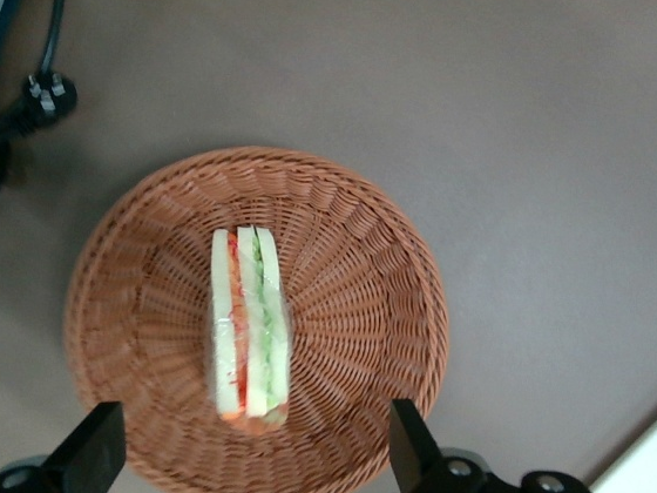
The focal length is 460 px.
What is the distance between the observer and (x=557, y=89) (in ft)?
1.291

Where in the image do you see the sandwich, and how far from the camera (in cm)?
(249, 326), 30.7 cm

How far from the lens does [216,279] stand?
1.073 feet

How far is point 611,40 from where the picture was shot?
392 millimetres

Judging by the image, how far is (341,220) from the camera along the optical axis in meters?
0.378

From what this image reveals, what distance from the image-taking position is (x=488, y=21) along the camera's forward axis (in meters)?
0.383

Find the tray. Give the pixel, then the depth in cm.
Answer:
(656,474), 43.8 cm

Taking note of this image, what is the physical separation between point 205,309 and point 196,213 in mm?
82

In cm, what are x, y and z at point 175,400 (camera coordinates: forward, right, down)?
(38.6, -13.2, 13.3)

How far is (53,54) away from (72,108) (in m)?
0.045

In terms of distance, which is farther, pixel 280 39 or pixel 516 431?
pixel 516 431

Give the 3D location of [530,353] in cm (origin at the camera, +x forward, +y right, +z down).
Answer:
(41.8, 18.6, 9.9)

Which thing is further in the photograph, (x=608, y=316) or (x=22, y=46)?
(x=608, y=316)

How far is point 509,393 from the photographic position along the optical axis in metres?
0.421

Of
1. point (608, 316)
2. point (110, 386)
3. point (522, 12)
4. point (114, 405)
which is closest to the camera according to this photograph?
point (114, 405)

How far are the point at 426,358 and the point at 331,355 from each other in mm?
81

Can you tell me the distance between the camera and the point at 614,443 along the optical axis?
1.423 ft

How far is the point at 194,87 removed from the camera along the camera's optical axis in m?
0.373

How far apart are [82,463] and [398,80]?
354mm
